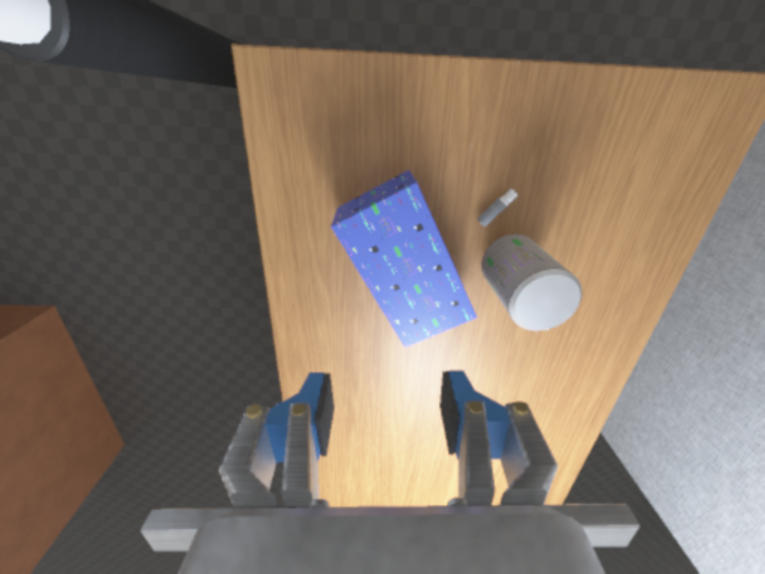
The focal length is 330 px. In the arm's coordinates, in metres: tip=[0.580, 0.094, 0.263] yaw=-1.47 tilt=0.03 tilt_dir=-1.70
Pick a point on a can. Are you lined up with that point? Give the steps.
Can: at (531, 283)
Going straight down, the gripper lands at: (378, 221)
Offset right in the picture ≈ 0.148 m
Offset up in the picture ≈ -0.053 m
Picture right, in the arm's axes = (cos(yaw), sin(yaw)) = (cos(-1.47), sin(-1.47)) = (0.101, -0.995)
Picture up, in the arm's axes = (-sin(yaw), cos(yaw)) = (0.995, 0.101)
Move = offset right · picture right + offset up · picture up = 0.148 · (0.101, -0.995) + (-0.053) · (0.995, 0.101) = (-0.038, -0.153) m
Target = tip + move = (0.580, 0.094) + (-0.038, -0.153) = (0.542, -0.059) m
Length of the move = √((-0.038)² + (-0.153)²) = 0.158 m
Lined up (within 0.02 m)? 0.158 ≥ 0.02, so no
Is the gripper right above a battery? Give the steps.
Battery: at (496, 207)
Going straight down, the gripper lands at: (378, 221)
Offset right in the picture ≈ 0.139 m
Offset up in the picture ≈ -0.004 m
Picture right, in the arm's axes = (cos(yaw), sin(yaw)) = (cos(-1.47), sin(-1.47)) = (0.101, -0.995)
Picture up, in the arm's axes = (-sin(yaw), cos(yaw)) = (0.995, 0.101)
Move = offset right · picture right + offset up · picture up = 0.139 · (0.101, -0.995) + (-0.004) · (0.995, 0.101) = (0.010, -0.139) m
Target = tip + move = (0.580, 0.094) + (0.010, -0.139) = (0.590, -0.045) m
Length of the move = √(0.010² + (-0.139)²) = 0.139 m
Lined up (within 0.02 m)? 0.139 ≥ 0.02, so no
